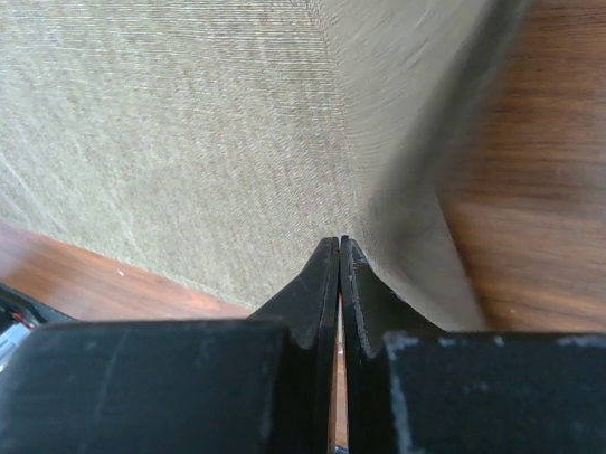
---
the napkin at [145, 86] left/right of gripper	Left
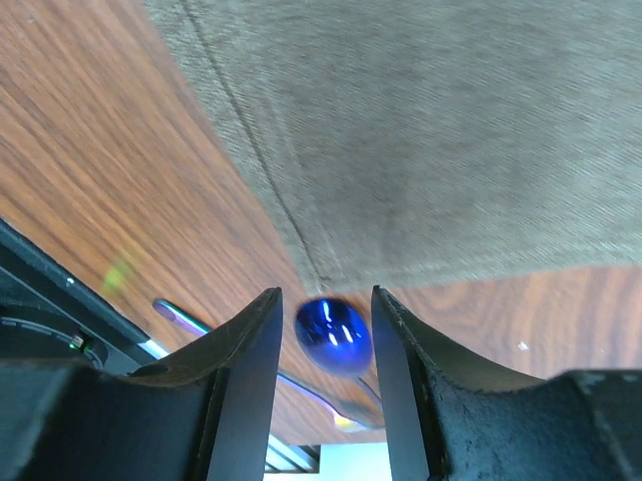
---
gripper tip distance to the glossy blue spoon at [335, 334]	0.06 m
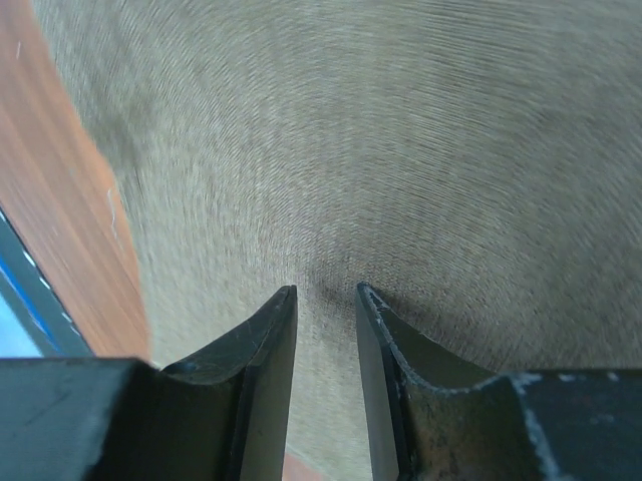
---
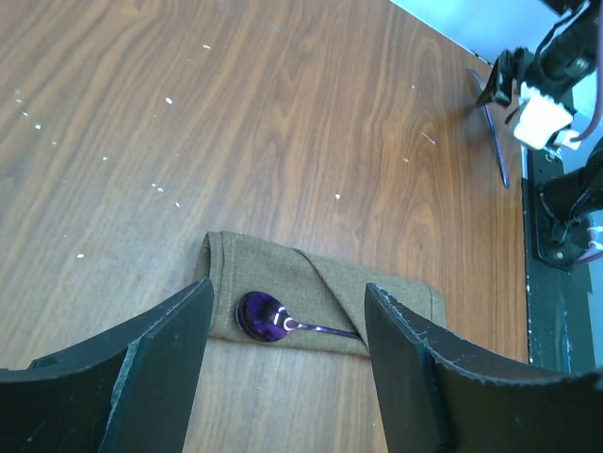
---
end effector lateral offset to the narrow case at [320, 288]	Right: 0.02 m
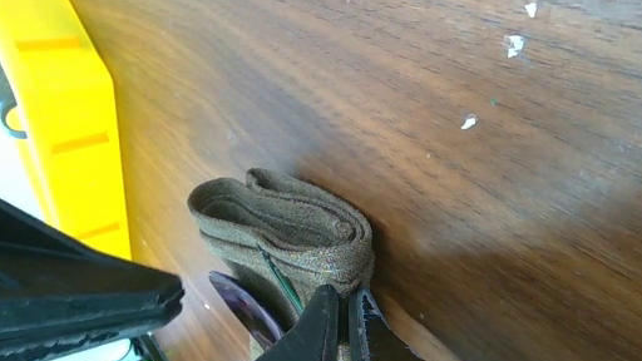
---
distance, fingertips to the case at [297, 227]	0.03 m
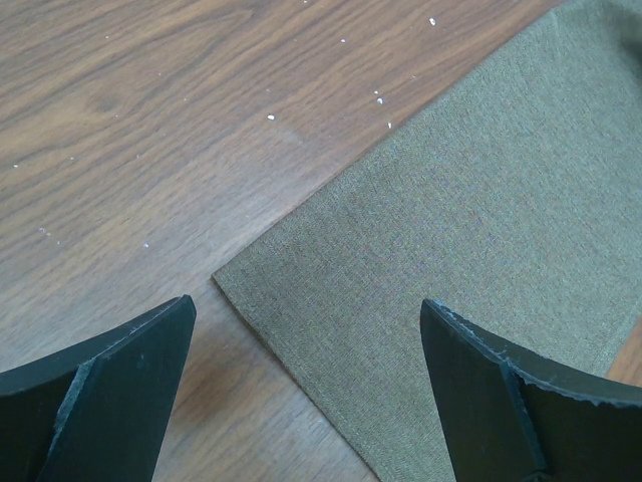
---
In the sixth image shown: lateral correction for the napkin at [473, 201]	Right: 0.12 m
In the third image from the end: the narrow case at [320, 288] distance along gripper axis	0.10 m
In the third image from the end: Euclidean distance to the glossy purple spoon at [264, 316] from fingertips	0.15 m
